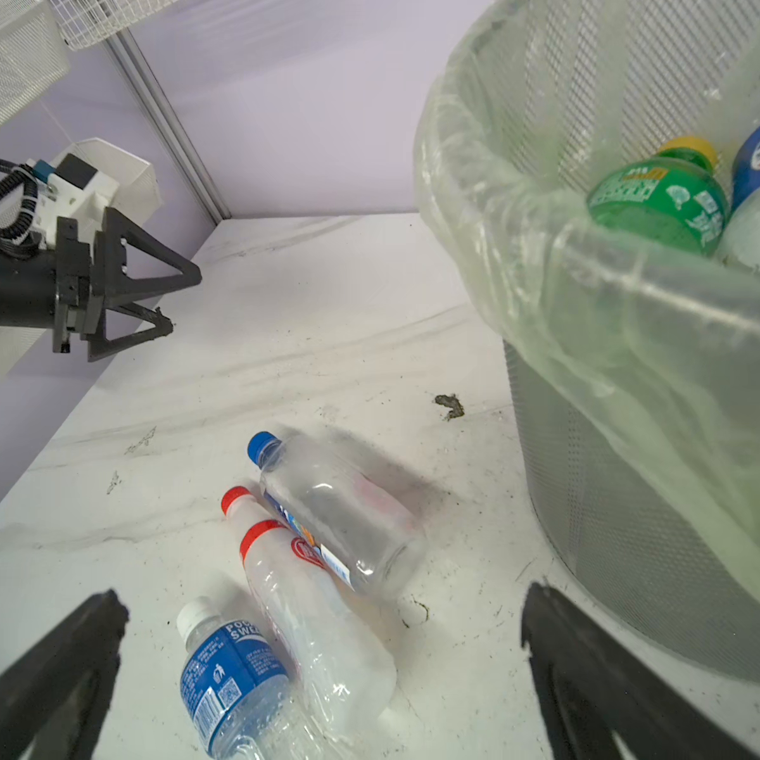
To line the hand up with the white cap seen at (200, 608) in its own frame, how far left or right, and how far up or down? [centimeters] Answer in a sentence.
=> You'd move 9.1 centimetres left and 20.8 centimetres down.
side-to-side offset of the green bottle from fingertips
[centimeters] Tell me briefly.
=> Probably 14.8 centimetres right.
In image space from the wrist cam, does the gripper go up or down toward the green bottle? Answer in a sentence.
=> Move the hand up.
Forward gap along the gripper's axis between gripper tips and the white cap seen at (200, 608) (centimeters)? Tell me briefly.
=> Roughly 15.2 centimetres ahead of the tips.
